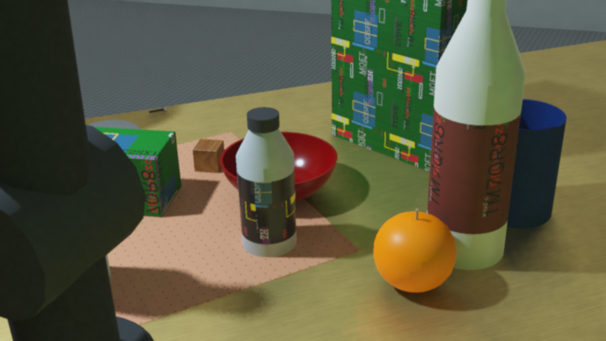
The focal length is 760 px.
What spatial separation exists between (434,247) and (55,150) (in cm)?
33.7

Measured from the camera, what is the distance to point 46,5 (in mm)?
420

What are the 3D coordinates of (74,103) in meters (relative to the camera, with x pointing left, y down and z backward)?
(0.137, -0.041, -0.459)

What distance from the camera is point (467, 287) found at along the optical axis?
2.282 ft

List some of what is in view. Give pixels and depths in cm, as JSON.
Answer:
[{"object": "cube", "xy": [207, 155], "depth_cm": 88.9}, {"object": "bottle", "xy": [266, 187], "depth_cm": 70.6}]

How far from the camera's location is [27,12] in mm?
412

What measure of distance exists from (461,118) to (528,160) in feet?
0.424

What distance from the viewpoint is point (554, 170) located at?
2.493 ft

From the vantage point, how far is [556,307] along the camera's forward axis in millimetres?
667

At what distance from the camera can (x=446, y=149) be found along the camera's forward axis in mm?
674

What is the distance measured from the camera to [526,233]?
0.772 metres

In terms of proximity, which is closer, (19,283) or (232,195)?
(19,283)

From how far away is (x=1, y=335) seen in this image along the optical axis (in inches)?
25.63

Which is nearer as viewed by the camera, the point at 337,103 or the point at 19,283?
the point at 19,283

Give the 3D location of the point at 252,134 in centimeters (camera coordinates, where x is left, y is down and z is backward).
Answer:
(4.6, -3.3, -70.0)

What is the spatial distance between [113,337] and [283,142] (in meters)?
0.246

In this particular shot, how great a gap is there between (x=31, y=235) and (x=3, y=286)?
0.172ft
